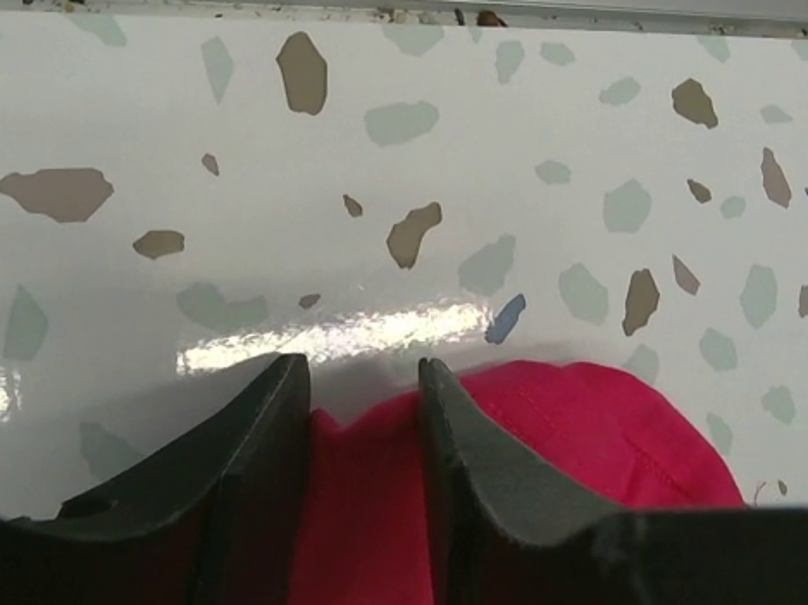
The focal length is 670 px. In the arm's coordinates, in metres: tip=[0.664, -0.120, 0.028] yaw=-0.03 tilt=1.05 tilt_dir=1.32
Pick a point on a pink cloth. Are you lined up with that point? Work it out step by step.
Pink cloth: at (362, 597)
Going straight down, the gripper lands at: (346, 368)
Offset right in the picture ≈ 0.000 m
Offset up in the picture ≈ -0.048 m
Picture right, in the arm's axes = (cos(yaw), sin(yaw)) = (cos(-0.03), sin(-0.03)) = (1.000, -0.030)
Picture up, in the arm's axes = (-sin(yaw), cos(yaw)) = (0.030, 1.000)
Move = offset right × picture right + offset up × picture up = 0.000 × (1.000, -0.030) + (-0.048) × (0.030, 1.000) = (-0.001, -0.048) m
New position = tip + move = (0.664, -0.120) + (-0.001, -0.048) = (0.663, -0.168) m
Length of the move = √((-0.001)² + (-0.048)²) = 0.048 m
Lined up (within 0.02 m)? 0.048 ≥ 0.02, so no
